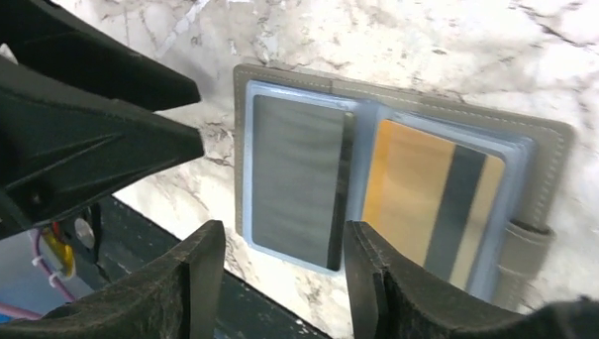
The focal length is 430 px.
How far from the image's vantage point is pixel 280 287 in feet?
0.887

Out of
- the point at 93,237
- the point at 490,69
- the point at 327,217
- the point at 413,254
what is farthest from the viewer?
the point at 93,237

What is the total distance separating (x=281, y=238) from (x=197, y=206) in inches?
3.54

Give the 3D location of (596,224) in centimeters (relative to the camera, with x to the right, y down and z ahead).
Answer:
(11.1, 2.1, 15.7)

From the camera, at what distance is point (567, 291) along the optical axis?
0.169 metres

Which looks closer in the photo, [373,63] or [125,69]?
[373,63]

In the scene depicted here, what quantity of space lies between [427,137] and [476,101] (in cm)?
2.4

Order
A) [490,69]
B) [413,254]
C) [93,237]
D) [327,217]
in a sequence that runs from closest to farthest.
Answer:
[490,69] → [413,254] → [327,217] → [93,237]

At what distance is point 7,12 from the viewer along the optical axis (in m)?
0.188

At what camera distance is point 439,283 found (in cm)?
8.9

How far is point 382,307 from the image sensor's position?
90 millimetres

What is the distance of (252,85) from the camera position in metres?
0.210

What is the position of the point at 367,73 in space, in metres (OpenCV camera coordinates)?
(0.031, -0.043, 0.194)

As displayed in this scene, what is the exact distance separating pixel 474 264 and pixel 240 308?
0.593 feet

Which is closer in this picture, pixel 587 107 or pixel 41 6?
pixel 587 107

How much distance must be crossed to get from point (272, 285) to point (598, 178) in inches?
7.44

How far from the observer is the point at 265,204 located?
0.752ft

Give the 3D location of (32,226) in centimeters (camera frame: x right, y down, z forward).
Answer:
(-11.2, 2.4, 18.0)

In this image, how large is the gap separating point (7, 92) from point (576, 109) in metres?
0.200

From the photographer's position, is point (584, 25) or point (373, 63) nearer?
point (584, 25)

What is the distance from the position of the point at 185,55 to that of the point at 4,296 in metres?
0.599

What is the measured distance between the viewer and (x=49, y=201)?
0.606 feet

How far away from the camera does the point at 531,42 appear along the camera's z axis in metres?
0.153
